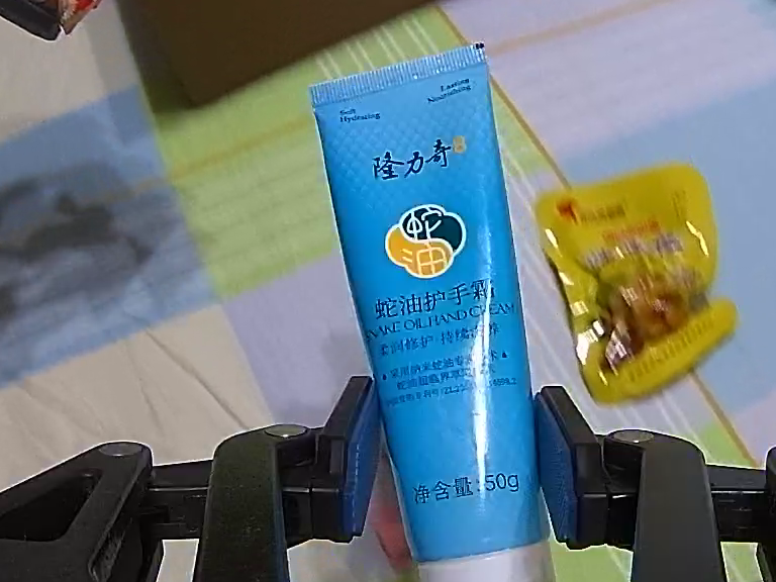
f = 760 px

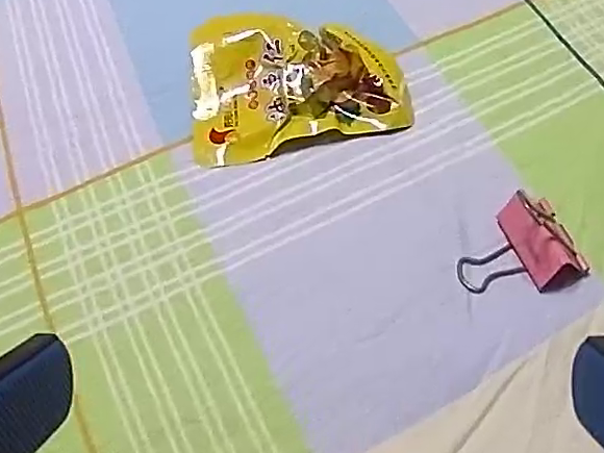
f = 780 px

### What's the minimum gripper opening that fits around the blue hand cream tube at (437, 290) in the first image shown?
Maybe 3 cm.

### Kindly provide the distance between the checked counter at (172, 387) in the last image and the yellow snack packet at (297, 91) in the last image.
About 16 cm, straight-line.

